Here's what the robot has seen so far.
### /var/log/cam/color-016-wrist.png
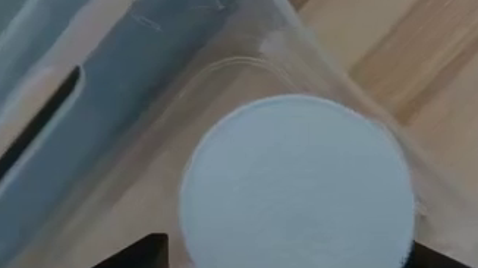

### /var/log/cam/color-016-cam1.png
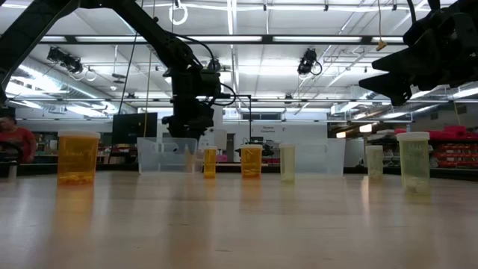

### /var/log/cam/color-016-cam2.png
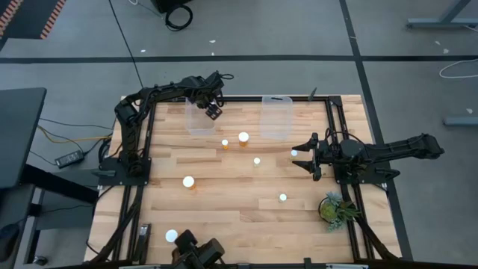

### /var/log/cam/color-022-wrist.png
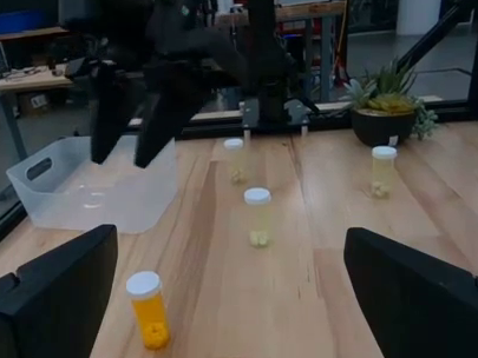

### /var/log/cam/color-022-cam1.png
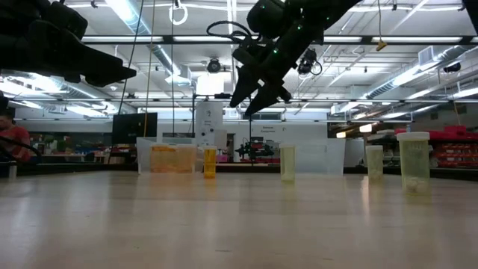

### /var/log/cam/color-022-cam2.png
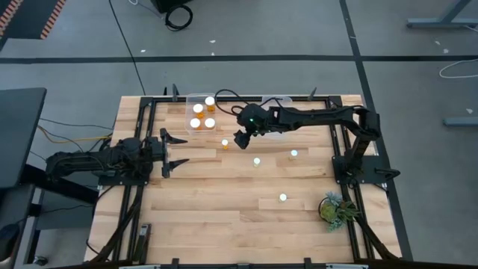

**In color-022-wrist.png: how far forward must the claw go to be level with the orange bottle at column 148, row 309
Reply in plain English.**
About 14.3 centimeters.

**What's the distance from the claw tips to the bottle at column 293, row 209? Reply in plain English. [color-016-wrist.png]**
The fingertips are 3.7 centimeters from the bottle at column 293, row 209.

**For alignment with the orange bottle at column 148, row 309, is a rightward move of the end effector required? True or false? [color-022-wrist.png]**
False

